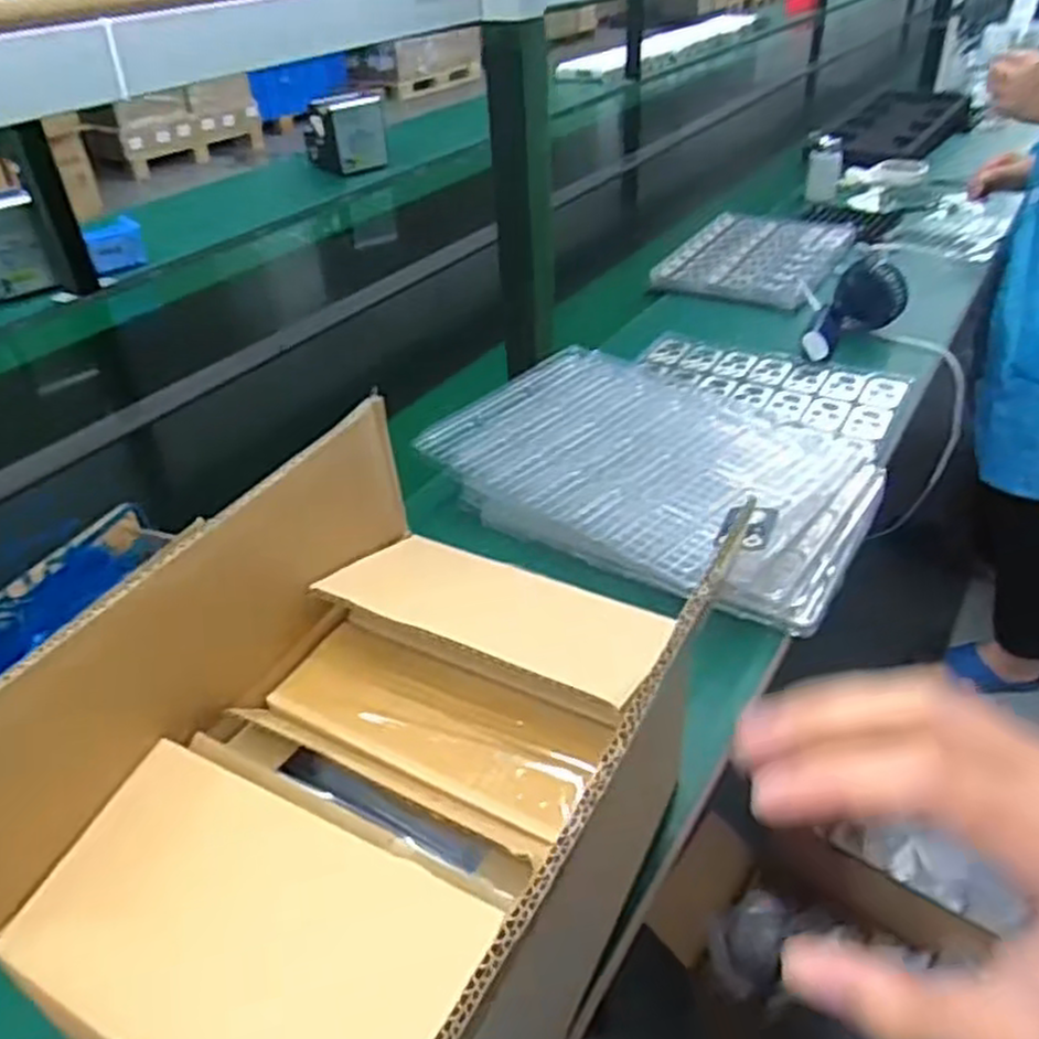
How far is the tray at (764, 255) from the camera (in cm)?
132.4
